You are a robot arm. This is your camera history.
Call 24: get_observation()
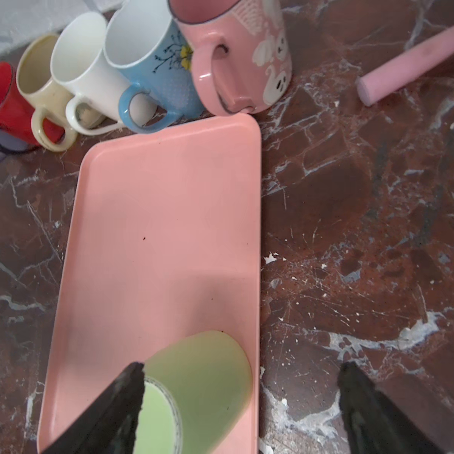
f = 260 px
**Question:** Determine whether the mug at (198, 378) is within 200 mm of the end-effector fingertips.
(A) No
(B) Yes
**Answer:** B

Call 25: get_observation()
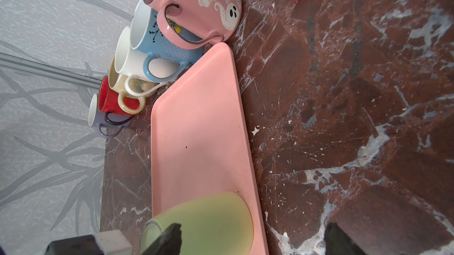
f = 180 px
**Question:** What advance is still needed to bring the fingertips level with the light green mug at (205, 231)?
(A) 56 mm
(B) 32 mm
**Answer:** A

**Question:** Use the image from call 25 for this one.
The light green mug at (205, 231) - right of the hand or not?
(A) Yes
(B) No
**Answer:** B

